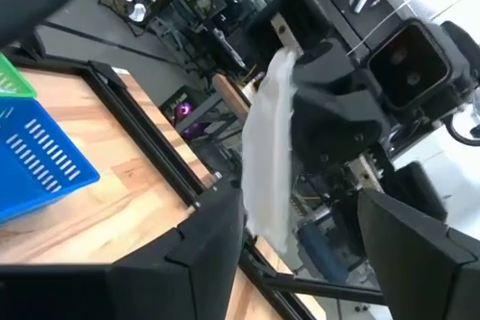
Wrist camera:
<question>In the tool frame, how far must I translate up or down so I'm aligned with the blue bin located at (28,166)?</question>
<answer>Down: 7.2 centimetres</answer>
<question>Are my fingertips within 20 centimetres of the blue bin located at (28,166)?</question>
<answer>No</answer>
